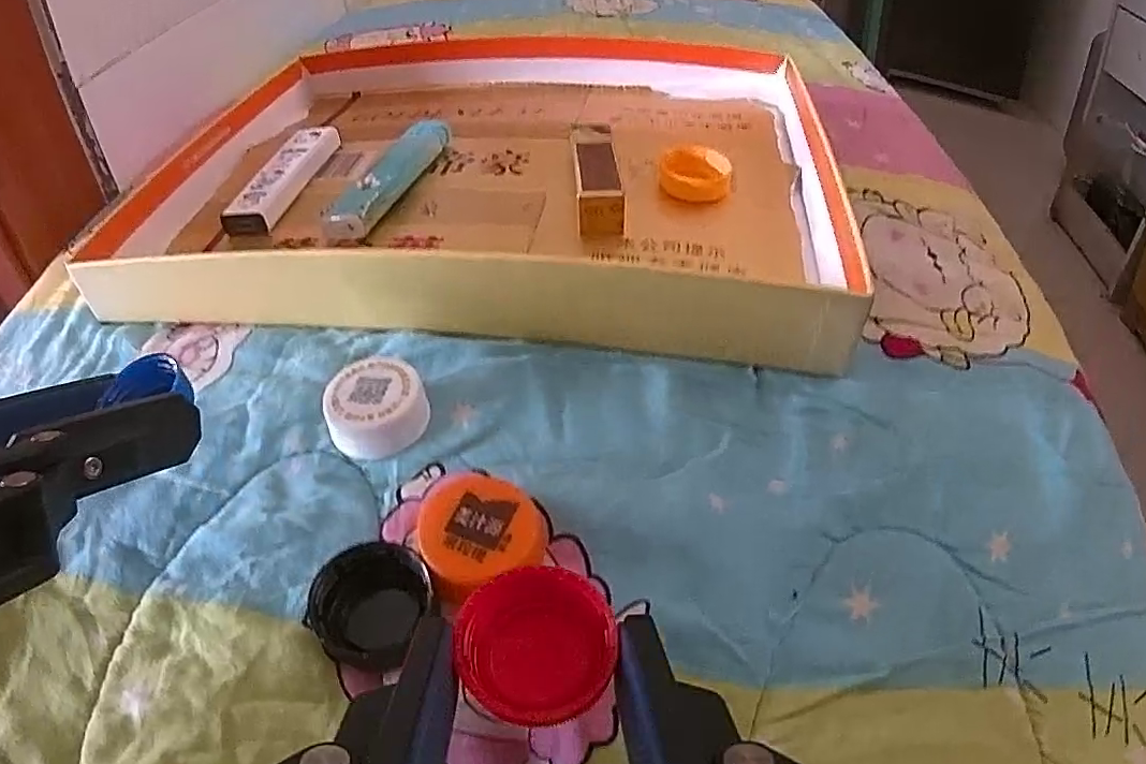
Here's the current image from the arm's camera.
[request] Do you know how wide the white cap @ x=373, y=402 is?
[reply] About 1.1 in.
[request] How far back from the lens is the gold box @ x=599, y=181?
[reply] 9.0 in or so.
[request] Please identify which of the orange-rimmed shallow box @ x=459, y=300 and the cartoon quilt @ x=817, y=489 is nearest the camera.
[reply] Going with the cartoon quilt.
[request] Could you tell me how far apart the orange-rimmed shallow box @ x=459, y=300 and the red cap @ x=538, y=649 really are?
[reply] My estimate is 4.6 in.
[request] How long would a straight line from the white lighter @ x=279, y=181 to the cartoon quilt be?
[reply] It comes to 10.1 in.
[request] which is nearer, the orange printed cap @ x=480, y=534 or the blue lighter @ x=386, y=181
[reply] That would be the orange printed cap.
